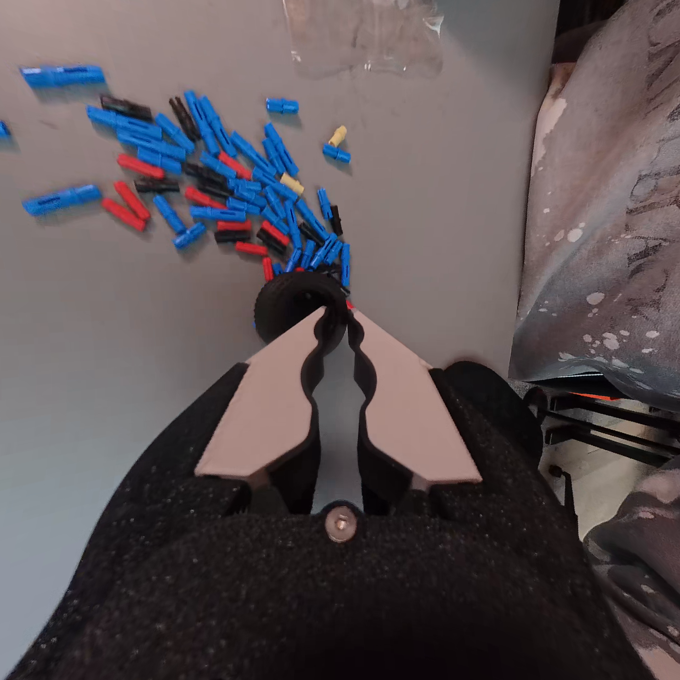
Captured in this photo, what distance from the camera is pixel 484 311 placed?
243 millimetres

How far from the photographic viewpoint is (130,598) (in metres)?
0.043

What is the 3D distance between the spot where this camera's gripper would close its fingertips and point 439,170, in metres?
0.134

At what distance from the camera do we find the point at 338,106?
15.9 cm

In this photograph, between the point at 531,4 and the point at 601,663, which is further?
the point at 531,4

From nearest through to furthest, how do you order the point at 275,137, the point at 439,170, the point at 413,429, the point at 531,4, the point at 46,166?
the point at 413,429 < the point at 46,166 < the point at 275,137 < the point at 439,170 < the point at 531,4

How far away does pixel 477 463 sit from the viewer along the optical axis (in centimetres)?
6.6

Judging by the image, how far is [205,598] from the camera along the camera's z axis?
0.043 meters

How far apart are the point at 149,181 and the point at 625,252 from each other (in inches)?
11.62

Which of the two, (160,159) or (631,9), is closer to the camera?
(160,159)

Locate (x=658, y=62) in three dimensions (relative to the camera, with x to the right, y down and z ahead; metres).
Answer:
(0.219, -0.191, 0.196)

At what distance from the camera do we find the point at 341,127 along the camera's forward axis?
157 mm

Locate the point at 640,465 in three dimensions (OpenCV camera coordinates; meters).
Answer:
(2.734, 1.146, 2.596)

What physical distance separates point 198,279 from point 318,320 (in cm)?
6.4

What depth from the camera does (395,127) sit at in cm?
17.9

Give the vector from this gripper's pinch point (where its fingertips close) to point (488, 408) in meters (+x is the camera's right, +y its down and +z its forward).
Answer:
(0.122, 0.071, 0.080)

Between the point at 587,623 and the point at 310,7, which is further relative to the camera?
the point at 310,7

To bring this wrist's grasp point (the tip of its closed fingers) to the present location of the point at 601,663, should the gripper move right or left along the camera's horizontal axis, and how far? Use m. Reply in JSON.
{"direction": "right", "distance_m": 0.035}

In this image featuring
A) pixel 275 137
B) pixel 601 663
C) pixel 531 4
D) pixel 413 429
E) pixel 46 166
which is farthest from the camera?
pixel 531 4

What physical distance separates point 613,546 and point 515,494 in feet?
0.749

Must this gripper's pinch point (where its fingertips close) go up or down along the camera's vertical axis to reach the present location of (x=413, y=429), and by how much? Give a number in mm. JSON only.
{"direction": "down", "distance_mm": 38}

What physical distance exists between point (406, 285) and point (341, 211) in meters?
0.067

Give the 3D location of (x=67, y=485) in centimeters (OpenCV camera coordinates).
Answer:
(-11.5, 6.1, 12.0)

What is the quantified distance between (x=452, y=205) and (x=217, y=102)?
0.527 feet

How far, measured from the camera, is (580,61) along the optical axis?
22.9 centimetres

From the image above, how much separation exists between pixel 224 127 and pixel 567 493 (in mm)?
2433

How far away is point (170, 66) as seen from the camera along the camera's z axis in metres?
0.121
